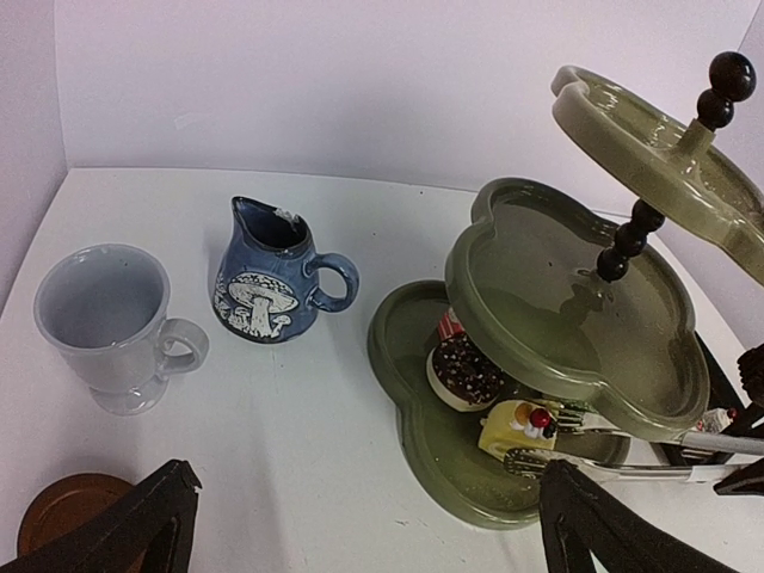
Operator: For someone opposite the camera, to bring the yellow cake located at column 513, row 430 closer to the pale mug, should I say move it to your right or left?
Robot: Right
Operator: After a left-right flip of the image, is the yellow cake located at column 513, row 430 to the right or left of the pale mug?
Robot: Left
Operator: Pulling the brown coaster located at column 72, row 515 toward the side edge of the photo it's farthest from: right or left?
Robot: Right
